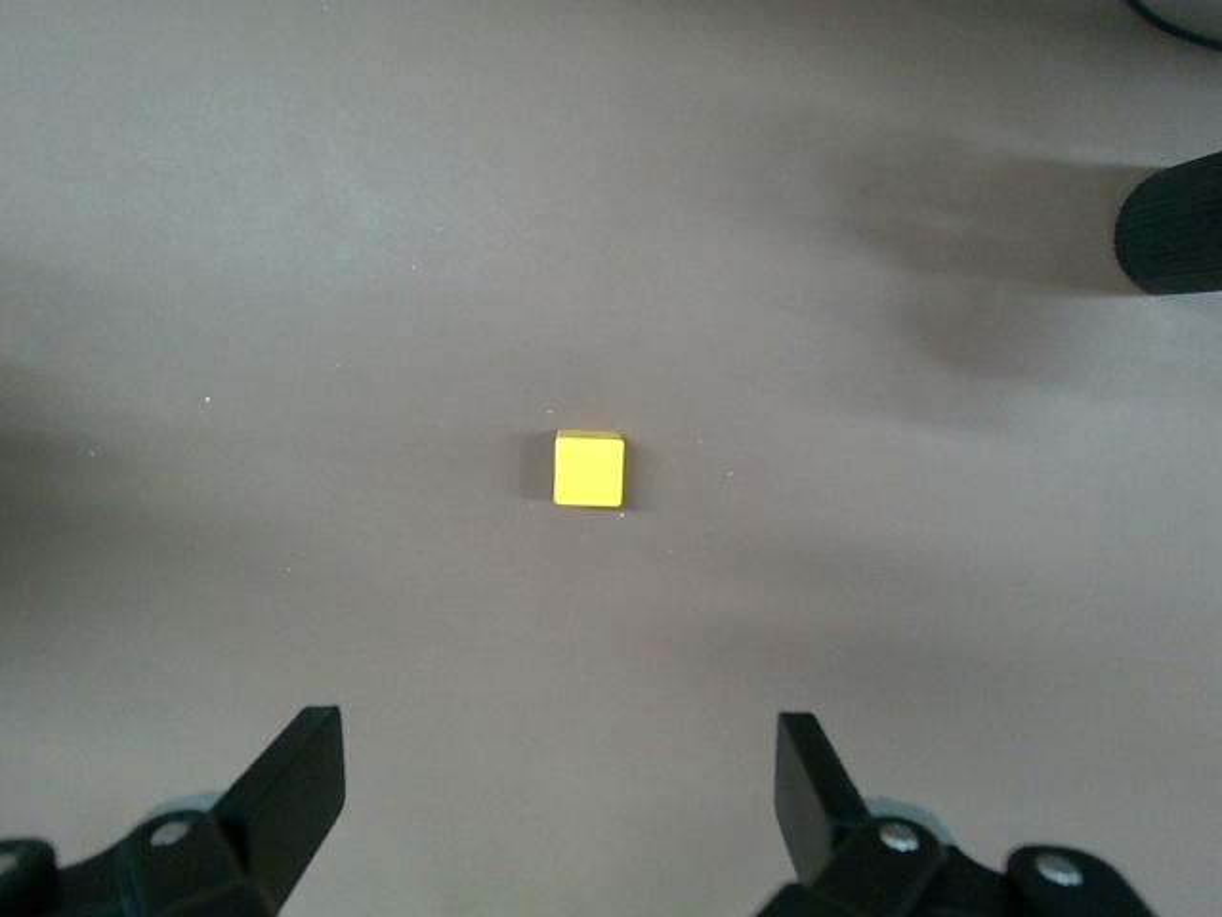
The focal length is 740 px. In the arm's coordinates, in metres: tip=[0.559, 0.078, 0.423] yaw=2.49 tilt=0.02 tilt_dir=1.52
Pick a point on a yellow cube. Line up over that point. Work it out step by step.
Yellow cube: at (587, 453)
Going straight down, the gripper lands at: (589, 474)
Offset right in the image ≈ -0.002 m
Offset up in the image ≈ 0.015 m
Image right, in the arm's axes = (cos(yaw), sin(yaw)) = (cos(2.49), sin(2.49)) = (-0.795, 0.606)
Image up, in the arm's axes = (-sin(yaw), cos(yaw)) = (-0.606, -0.795)
Move = offset right × image right + offset up × image up = -0.002 × (-0.795, 0.606) + 0.015 × (-0.606, -0.795) = (-0.007, -0.013) m
Target = tip + move = (0.559, 0.078) + (-0.007, -0.013) = (0.552, 0.065) m
Length of the move = √((-0.007)² + (-0.013)²) = 0.015 m
Already lined up (within 0.02 m)? 0.015 < 0.02, so yes
